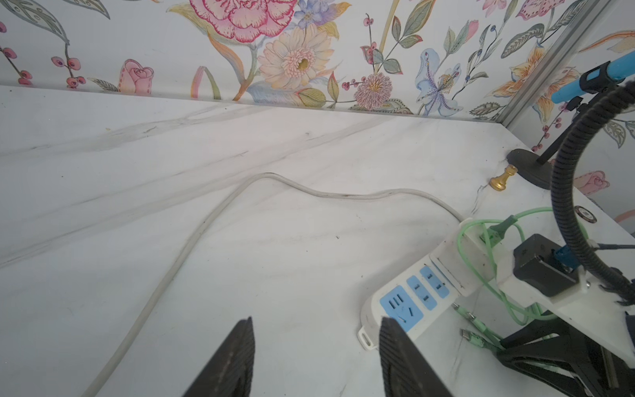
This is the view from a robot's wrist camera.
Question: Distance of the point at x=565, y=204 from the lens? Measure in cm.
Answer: Around 15.1 cm.

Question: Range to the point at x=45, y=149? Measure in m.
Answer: Its depth is about 0.298 m.

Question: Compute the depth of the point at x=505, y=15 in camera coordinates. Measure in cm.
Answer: The point at x=505, y=15 sits about 54.5 cm away.

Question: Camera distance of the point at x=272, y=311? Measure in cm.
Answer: That's 25.3 cm.

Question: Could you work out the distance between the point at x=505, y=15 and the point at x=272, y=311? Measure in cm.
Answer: Roughly 70.6 cm in a straight line.

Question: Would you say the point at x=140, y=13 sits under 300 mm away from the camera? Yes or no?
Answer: No

